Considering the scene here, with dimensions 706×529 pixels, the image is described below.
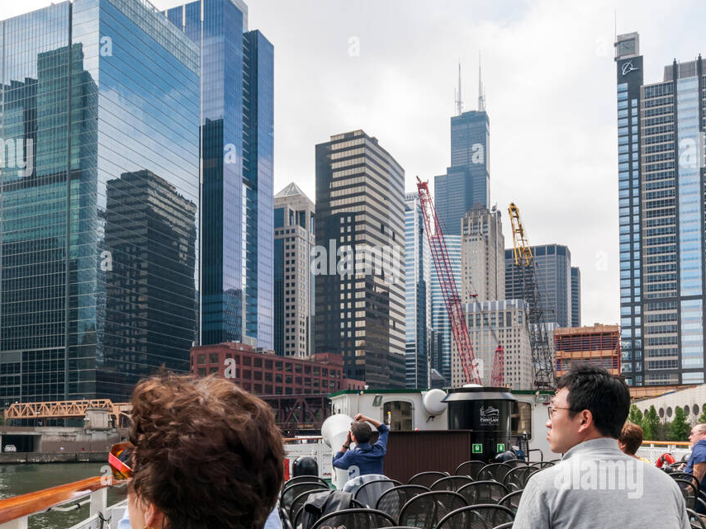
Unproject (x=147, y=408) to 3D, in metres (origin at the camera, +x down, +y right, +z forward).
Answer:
(0.33, -0.47, 1.63)

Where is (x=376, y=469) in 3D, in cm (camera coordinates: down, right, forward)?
(224, 26, 770)

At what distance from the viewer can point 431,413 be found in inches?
781

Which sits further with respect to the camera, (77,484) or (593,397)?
(77,484)

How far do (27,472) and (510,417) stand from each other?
63527 millimetres

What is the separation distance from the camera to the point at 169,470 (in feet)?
5.04

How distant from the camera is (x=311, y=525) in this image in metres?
4.68

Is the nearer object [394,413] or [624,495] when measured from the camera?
[624,495]

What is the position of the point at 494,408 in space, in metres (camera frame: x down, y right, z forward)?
(3.80, 3.70, 18.61)

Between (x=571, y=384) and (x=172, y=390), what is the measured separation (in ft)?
6.82

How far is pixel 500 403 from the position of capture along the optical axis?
18714 millimetres

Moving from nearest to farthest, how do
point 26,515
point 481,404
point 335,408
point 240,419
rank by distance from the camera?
1. point 240,419
2. point 26,515
3. point 481,404
4. point 335,408

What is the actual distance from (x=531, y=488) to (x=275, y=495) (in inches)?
60.4

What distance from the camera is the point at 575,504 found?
108 inches

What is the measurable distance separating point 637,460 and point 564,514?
447mm

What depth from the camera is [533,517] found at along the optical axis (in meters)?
2.78

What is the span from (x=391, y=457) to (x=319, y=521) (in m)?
9.24

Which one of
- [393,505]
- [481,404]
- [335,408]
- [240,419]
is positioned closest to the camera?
[240,419]

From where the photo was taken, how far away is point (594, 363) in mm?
3255

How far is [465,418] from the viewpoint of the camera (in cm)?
1868

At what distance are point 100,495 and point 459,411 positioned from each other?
14.5 m

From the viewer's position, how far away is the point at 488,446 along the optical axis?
1825cm

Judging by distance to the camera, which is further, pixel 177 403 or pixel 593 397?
pixel 593 397
